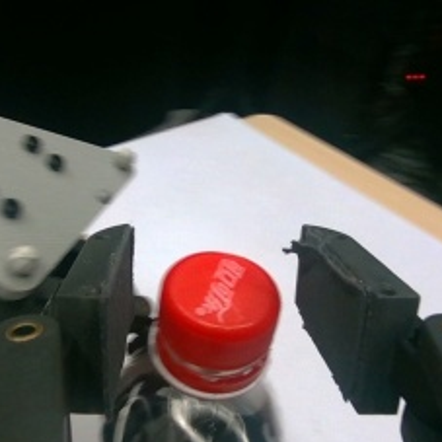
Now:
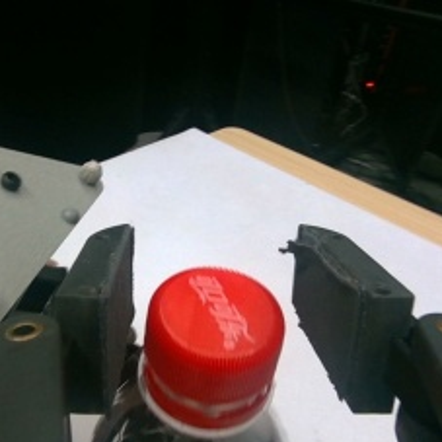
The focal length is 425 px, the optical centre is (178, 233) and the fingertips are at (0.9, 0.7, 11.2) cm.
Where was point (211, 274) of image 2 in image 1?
[221, 257]
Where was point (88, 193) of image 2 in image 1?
[121, 177]
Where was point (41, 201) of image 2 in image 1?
[80, 181]
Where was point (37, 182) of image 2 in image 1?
[78, 164]
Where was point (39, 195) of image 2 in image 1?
[79, 176]
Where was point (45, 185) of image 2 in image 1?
[84, 168]
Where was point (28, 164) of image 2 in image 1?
[70, 147]
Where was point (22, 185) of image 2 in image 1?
[64, 167]
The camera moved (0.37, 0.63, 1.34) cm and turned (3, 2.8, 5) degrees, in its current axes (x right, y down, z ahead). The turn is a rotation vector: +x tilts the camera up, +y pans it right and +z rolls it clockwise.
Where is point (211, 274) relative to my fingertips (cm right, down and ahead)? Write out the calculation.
Match in image 1: (221, 257)
Lens distortion: small
Corrected for the turn = (221, 257) rotated by (-3, -2.8, -5) degrees = (203, 276)
Parallax in x = 203 - 211 = -8 px, too small to triangulate
Estimated depth ~ 8.9 cm
Right of the camera = (x - centre x) * depth / focal length = (211 - 178) * 8.9 / 425 = 0.7 cm
Down from the camera = (y - centre y) * depth / focal length = (274 - 233) * 8.9 / 425 = 0.9 cm
From the fingertips = (right, down, depth) - fingertips = (0.7, 0.9, 8.9) - (0.9, 0.7, 11.2) = (-0.2, 0.2, -2.3) cm
Between the fingers? yes
